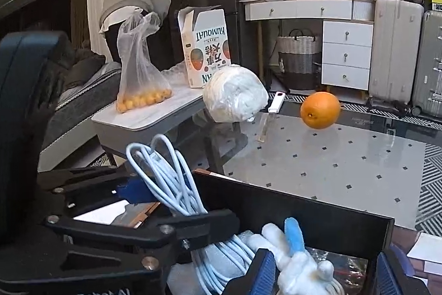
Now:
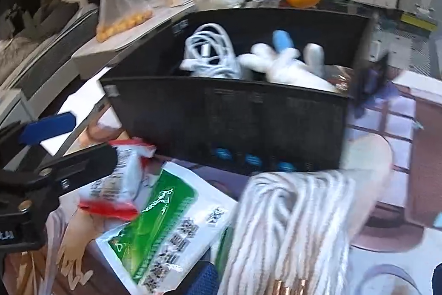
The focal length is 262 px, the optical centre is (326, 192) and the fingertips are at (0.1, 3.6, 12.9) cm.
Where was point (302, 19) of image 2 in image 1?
[315, 210]
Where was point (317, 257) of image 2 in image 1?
out of view
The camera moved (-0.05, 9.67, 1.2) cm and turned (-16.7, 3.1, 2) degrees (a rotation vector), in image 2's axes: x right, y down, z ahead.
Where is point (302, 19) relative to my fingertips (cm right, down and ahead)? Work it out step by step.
Same point in image 1: (315, 210)
Lens distortion: too large to triangulate
Depth by eye: about 17.6 cm
Right of the camera: about -1.9 cm
Down from the camera: about -13.8 cm
Offset = (right, down, depth) - fingertips = (-1.9, -13.8, 17.6) - (0.1, 3.6, 12.9) = (-2.0, -17.4, 4.7) cm
Between the fingers? no
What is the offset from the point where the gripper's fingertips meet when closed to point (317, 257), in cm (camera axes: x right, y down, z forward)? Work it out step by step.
Same point in image 1: out of view, so can't triangulate
Depth by eye: about 11.2 cm
Right of the camera = (x - centre x) * depth / focal length = (317 - 326) * 11.2 / 262 = -0.4 cm
Down from the camera = (y - centre y) * depth / focal length = (257 - 192) * 11.2 / 262 = 2.8 cm
Offset = (right, down, depth) - fingertips = (-0.4, 2.8, 11.2) - (0.1, 3.6, 12.9) = (-0.5, -0.8, -1.7) cm
Between the fingers? maybe
